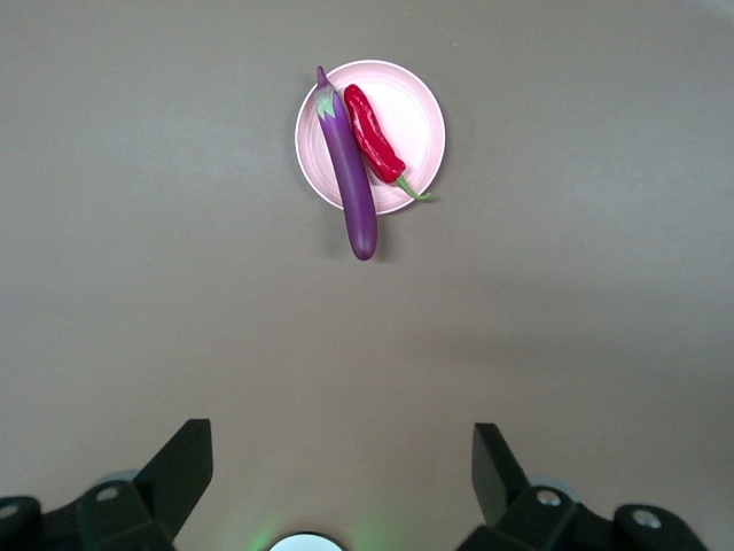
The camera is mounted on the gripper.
How far off is the eggplant near column 350, row 171 from the hand's fingertips?
[A] 44.2 cm
[B] 77.4 cm

A

